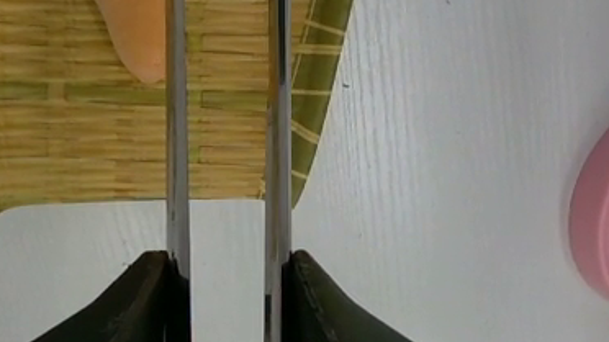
Relative to where the hand is now, is the yellow woven tray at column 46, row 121 left or right? Reply in plain English.
Answer: Should be left.
Along the direction of approach, how far does the yellow woven tray lie ahead of the tips? Reply in plain English.
Answer: Close to 0.092 m.
